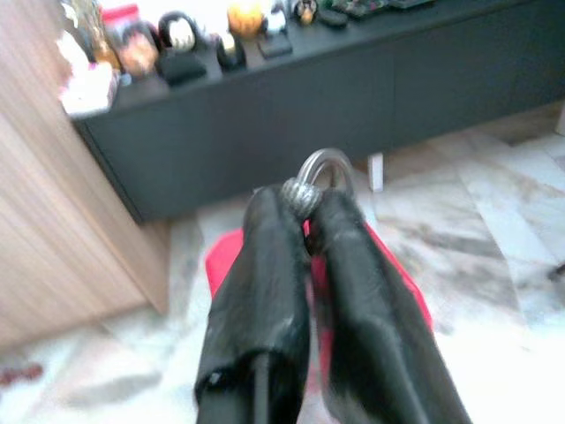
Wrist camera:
> The point at <124, 36> — depth?
932 mm from the camera.
> What depth does the camera see the point at <281, 100> at?
894 mm from the camera.
> Where along the depth axis is the point at <507, 55>, counting from the camera?
That's 948 mm.
> Tell me the depth offset from the point at <552, 382> to the point at <252, 37>.
265 mm more distance.
> How far into the scene is the point at <92, 143>, counting from the camera?
The camera is 847 mm from the point at <92, 143>.
> What's the depth to the point at <222, 77>?
Depth: 838 mm.
